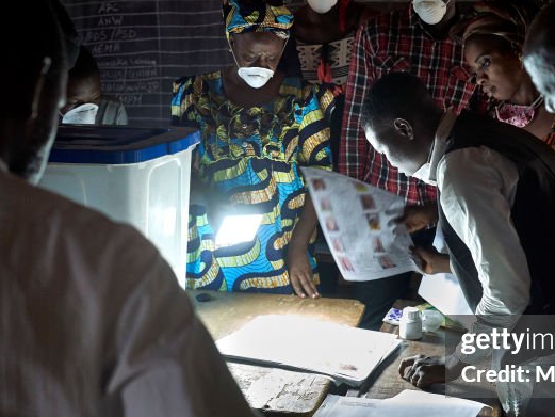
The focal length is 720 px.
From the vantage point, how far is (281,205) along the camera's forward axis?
2528mm

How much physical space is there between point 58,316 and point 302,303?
1624 mm

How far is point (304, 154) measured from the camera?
2.49m

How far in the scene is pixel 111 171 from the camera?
1.49 metres

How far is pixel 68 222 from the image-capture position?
64cm

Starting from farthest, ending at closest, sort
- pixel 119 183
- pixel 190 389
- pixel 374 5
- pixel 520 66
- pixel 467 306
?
1. pixel 374 5
2. pixel 520 66
3. pixel 467 306
4. pixel 119 183
5. pixel 190 389

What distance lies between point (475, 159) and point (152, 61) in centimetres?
304

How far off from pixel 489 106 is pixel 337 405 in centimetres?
165

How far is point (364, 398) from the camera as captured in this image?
4.99 ft

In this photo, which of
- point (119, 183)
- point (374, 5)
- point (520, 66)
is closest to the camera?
point (119, 183)

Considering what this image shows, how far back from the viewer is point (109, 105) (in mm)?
3069

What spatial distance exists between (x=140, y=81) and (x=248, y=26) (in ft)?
6.83

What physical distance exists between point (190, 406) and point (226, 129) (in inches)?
76.6

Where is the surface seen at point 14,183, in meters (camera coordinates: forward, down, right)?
(0.66, -0.02, -0.23)

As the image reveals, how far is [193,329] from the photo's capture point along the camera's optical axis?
2.12 feet

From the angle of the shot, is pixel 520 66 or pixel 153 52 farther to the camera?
pixel 153 52

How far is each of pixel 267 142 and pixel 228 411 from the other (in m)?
1.88

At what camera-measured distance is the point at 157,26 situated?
14.3 ft

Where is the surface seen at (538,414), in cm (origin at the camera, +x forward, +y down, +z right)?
(183, 54, 69)

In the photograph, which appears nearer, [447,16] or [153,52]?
[447,16]

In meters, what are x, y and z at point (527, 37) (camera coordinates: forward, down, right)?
(1.31, -0.32, 0.46)

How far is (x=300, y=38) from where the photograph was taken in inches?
130

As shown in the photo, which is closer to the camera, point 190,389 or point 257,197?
point 190,389
